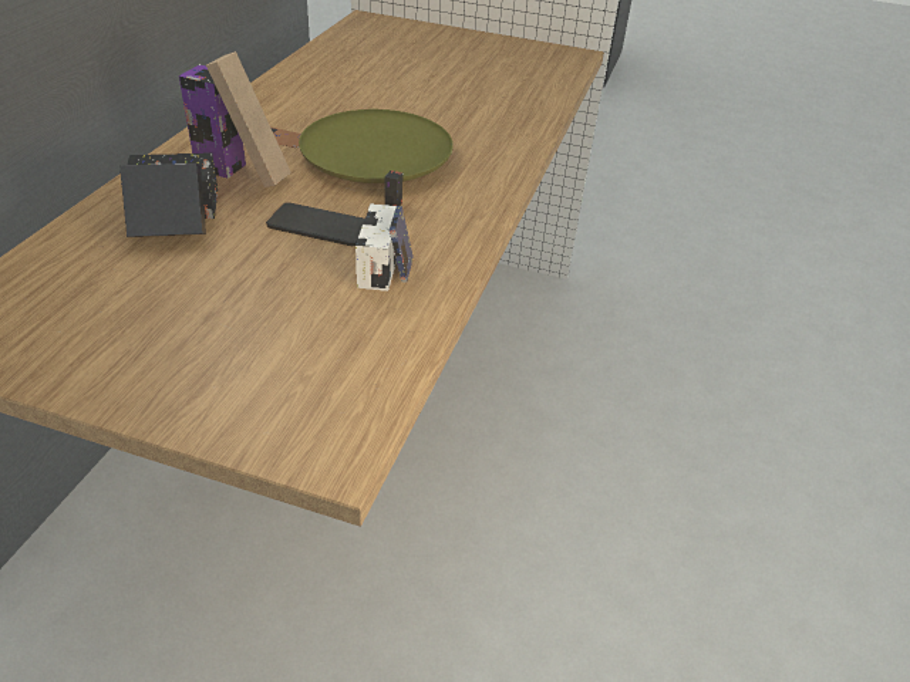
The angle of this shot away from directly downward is 50°.
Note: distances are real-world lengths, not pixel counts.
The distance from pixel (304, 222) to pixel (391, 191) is 144 millimeters.
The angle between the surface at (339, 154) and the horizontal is 0°.
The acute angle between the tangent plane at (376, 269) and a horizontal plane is 90°.
